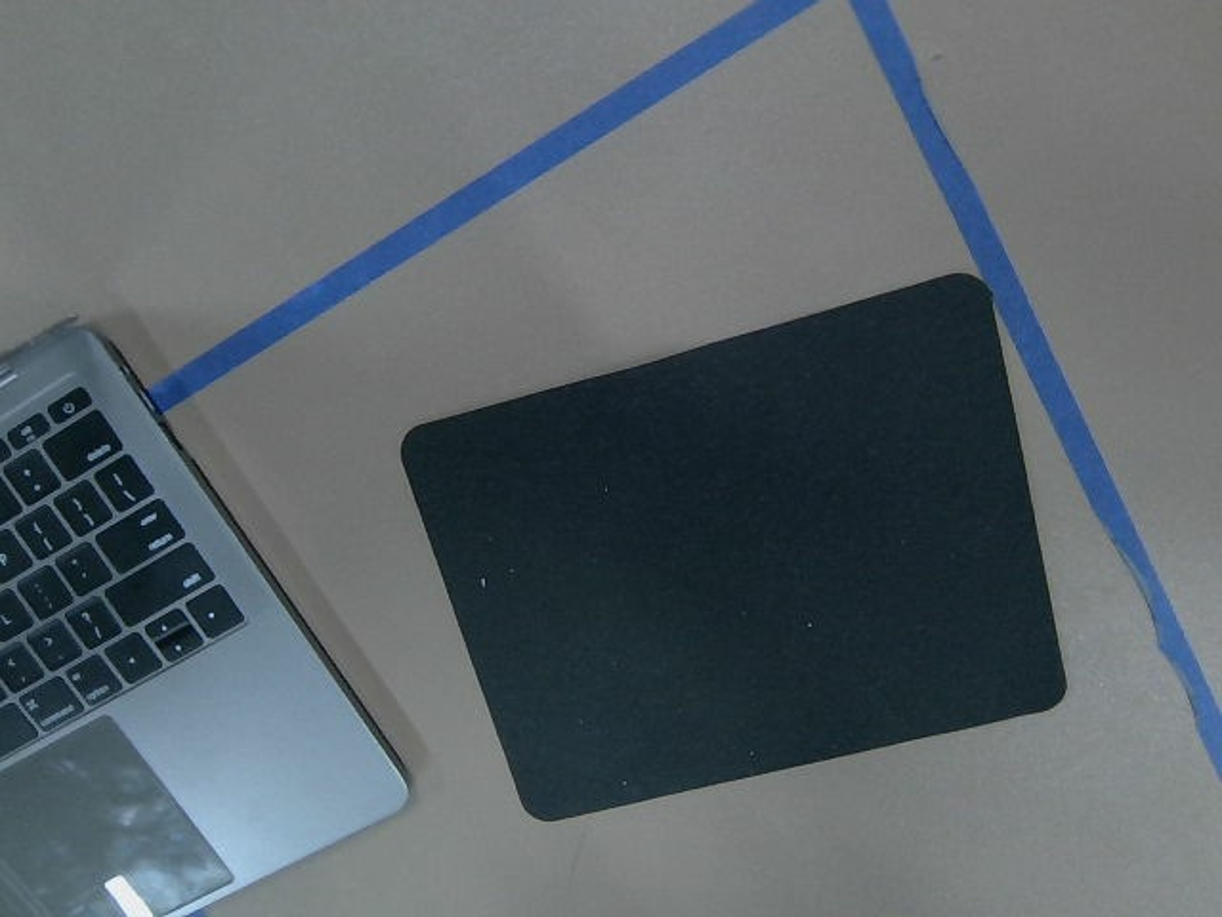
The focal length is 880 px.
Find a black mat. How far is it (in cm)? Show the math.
Position in the image: (745, 545)
Edges: (462, 627), (1028, 485)
Size in the image = √((1028 - 462)² + (627 - 485)²) = 584 px
Real size ≈ 20.8 cm
Distance = focal length × real size / size in the image = 880 × 20.8 / 584 = 31.3 cm
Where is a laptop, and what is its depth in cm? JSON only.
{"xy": [134, 669], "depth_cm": 33.3}
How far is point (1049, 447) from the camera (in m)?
0.300
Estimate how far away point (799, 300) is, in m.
0.293
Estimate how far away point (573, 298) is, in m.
0.296
